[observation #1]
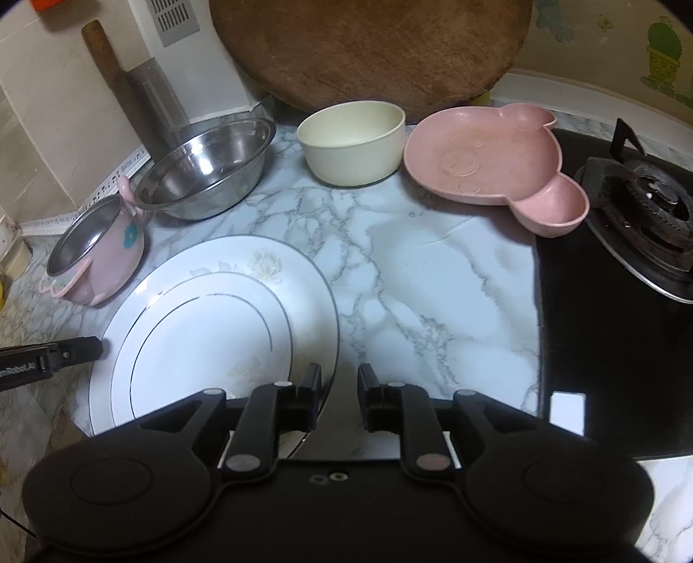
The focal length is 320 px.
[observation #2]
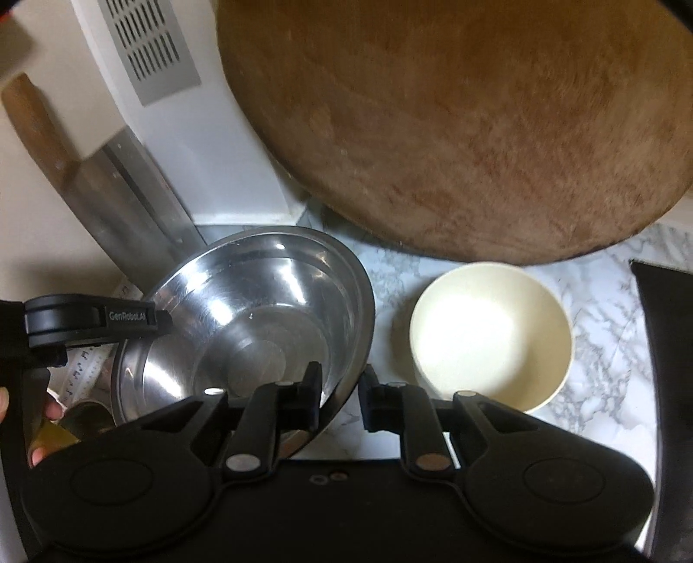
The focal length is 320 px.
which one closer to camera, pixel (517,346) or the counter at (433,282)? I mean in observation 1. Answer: pixel (517,346)
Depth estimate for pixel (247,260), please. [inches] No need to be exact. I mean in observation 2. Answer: approximately 9 in
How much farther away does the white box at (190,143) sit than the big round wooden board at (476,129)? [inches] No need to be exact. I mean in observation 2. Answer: approximately 3 in
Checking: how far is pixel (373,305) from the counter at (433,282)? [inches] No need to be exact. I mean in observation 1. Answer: approximately 2 in
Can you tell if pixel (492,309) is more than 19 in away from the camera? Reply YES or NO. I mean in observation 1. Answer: NO
